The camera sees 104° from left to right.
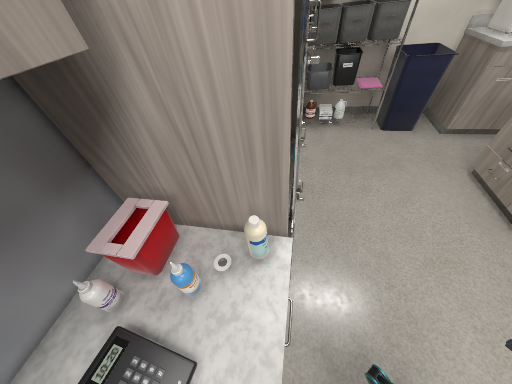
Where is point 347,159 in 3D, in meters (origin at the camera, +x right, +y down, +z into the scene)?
(1.028, -0.365, 2.244)

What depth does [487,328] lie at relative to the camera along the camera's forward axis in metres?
1.129

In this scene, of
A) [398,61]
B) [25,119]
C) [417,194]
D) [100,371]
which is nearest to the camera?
[100,371]

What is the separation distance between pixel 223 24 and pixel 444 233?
2.028 metres

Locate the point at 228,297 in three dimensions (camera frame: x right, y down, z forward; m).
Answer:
(-0.075, 0.288, 0.545)

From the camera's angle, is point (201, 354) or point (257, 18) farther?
point (201, 354)

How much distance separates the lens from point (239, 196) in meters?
0.581

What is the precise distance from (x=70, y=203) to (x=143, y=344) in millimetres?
428

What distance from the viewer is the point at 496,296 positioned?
122.8cm

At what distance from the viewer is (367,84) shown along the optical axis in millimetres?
2328

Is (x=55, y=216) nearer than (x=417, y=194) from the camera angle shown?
Yes

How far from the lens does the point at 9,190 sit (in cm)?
44.3

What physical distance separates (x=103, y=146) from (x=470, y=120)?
3.262 m

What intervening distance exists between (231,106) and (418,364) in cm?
156.0

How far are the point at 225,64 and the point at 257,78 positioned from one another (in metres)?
0.057

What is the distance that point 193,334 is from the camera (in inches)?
19.46

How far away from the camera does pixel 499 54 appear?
175.6 cm

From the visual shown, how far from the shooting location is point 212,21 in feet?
0.969

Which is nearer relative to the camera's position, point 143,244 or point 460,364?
point 143,244

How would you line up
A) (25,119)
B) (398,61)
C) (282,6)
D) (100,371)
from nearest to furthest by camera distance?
(282,6) < (100,371) < (25,119) < (398,61)

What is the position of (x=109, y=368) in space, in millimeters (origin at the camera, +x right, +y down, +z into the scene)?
(-303, 365, 413)

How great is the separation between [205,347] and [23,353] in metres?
0.447

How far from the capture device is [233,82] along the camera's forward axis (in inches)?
13.88
